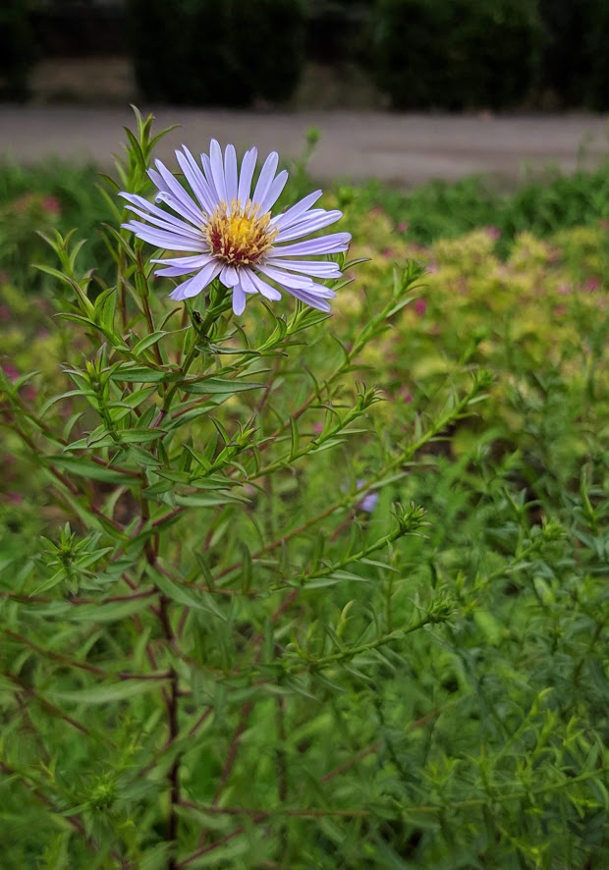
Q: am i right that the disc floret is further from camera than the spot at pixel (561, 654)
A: No
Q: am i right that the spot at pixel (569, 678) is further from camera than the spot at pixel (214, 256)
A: Yes
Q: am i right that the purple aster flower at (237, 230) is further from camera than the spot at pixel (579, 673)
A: No
